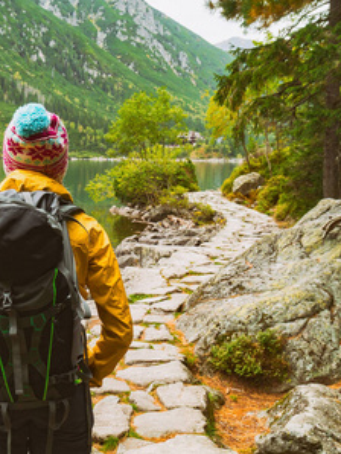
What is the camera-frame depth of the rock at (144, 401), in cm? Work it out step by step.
Opposite edges: (128, 395), (161, 408)
True span across the line of sight ≈ 37.0 cm
Apparent span = sqrt((161 - 128)^2 + (408 - 395)^2) = 35 px
Focal length ≈ 410 px
Distance = focal length * true span / apparent span = 410 * 37.0 / 35 = 433.4 cm
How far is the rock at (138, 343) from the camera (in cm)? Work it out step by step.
Opposite edges: (131, 342), (150, 347)
True span across the line of sight ≈ 28.6 cm
Apparent span = sqrt((150 - 131)^2 + (347 - 342)^2) = 20 px
Distance = focal length * true span / apparent span = 410 * 28.6 / 20 = 586.3 cm
